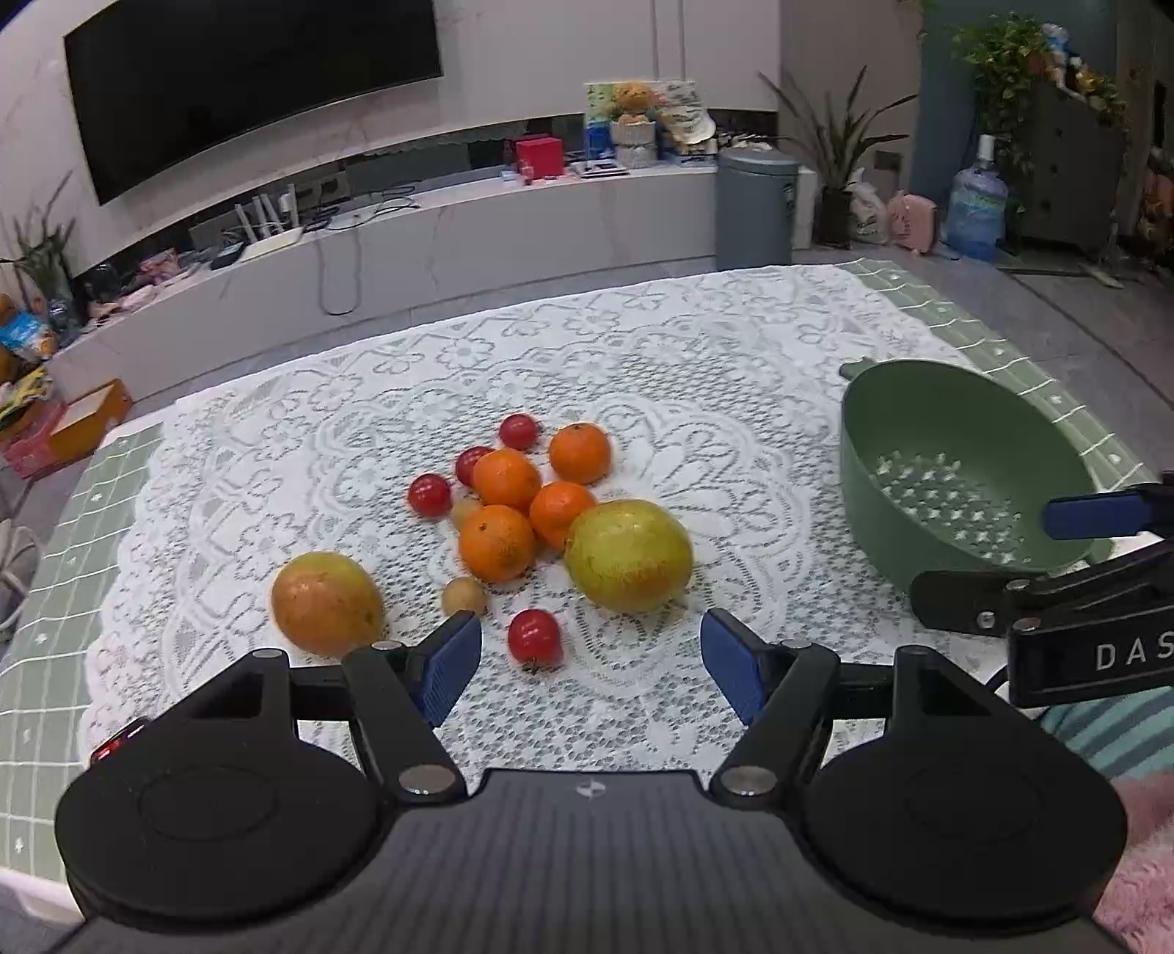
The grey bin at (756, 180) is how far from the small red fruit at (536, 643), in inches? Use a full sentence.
The actual distance between the small red fruit at (536, 643) and the grey bin at (756, 180) is close to 59.2in.
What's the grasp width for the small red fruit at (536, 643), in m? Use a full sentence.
The physical width of the small red fruit at (536, 643) comes out to 0.028m.
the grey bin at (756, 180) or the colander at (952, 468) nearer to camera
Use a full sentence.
Of the grey bin at (756, 180) and the colander at (952, 468), the shallower in depth is the colander.
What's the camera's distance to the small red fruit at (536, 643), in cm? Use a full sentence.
The distance from the camera to the small red fruit at (536, 643) is 28.0cm.
